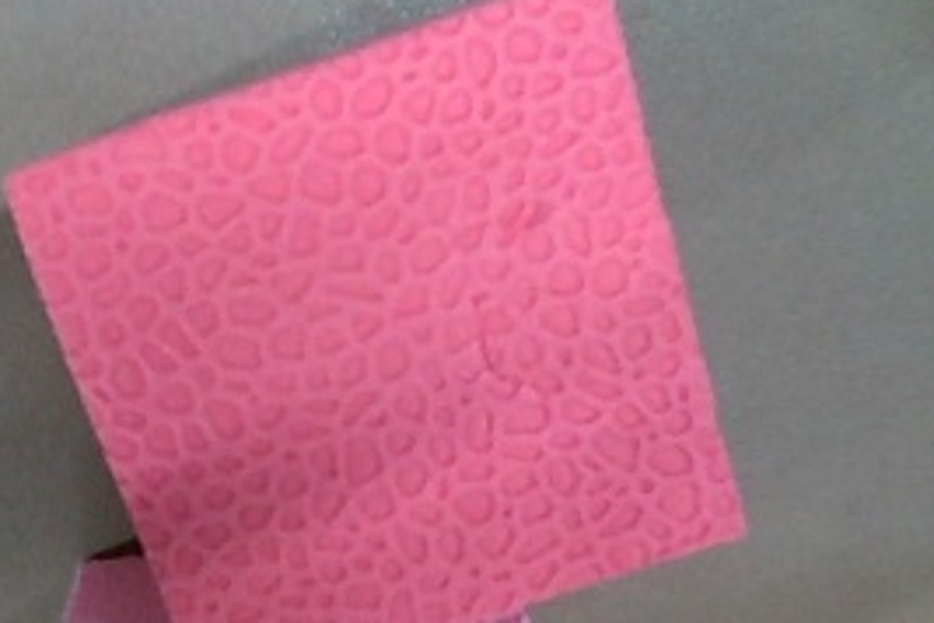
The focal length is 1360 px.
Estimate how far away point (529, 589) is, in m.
0.140
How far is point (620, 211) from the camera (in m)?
0.129
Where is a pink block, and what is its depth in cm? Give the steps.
Position in the image: (365, 295)
Edge pixels: (103, 444), (672, 249)
Size in pixels = √((672 − 103)² + (444 − 249)²) = 601 px
Real size ≈ 5.9 cm
Distance = focal length × real size ÷ size in pixels = 1360 × 5.9 ÷ 601 = 13.4 cm
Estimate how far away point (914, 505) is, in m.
0.205
